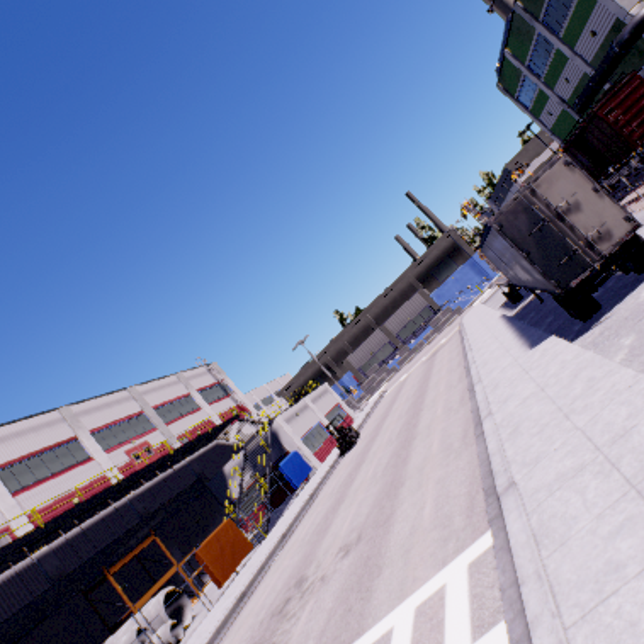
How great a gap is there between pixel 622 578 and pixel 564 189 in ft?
38.9

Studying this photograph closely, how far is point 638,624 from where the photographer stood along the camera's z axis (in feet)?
14.2

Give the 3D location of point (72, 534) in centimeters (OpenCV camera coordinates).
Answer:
(-1395, 1168, 3173)

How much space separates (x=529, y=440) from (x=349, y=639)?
449cm

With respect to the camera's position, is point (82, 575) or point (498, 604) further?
point (82, 575)

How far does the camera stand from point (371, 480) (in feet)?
68.4

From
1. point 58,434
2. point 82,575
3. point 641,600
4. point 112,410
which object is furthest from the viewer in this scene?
point 112,410

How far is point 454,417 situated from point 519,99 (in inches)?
1787

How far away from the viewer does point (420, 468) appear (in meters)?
16.0

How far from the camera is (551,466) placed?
7993 millimetres

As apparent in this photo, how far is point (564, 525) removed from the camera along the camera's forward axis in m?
6.35

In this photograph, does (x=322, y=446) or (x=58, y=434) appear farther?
(x=322, y=446)

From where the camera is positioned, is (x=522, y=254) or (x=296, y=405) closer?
(x=522, y=254)

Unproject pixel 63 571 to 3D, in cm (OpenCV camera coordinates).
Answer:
(-1333, 1272, 2949)

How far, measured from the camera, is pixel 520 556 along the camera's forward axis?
6.53 m

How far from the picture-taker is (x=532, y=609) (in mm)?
5507

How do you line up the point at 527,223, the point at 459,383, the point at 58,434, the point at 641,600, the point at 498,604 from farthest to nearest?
the point at 58,434, the point at 459,383, the point at 527,223, the point at 498,604, the point at 641,600

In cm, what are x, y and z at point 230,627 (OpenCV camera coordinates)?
(-295, 976, 1856)

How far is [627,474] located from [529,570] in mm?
1507

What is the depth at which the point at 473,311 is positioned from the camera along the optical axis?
5364cm

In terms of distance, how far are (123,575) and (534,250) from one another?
29.6 metres

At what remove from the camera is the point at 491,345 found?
23162mm

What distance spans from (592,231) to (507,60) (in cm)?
4011
